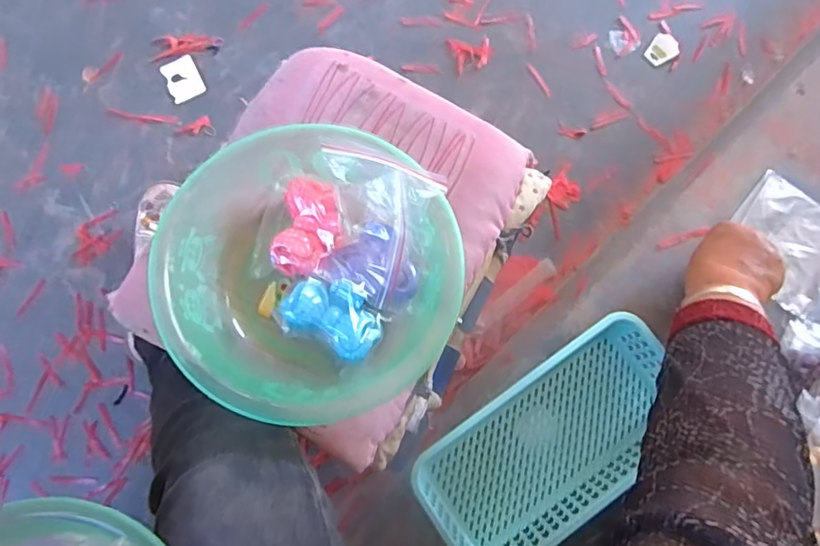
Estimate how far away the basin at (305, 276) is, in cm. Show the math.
Edges: (147, 276), (464, 276)
True size ≈ 26.2 cm
Size in the image = 464 - 147 = 317 px
Focal length ≈ 550 px
Distance = focal length · true size / size in the image = 550 · 26.2 / 317 = 45.5 cm
